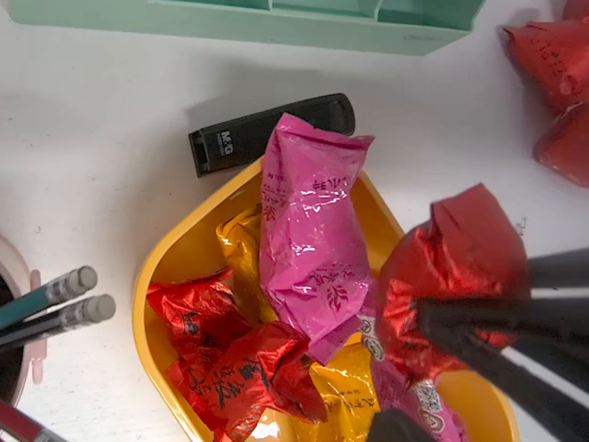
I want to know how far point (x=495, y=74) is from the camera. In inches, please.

17.5 inches

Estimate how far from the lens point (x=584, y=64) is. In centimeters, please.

43.9 centimeters

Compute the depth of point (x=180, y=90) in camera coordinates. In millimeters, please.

298 millimeters

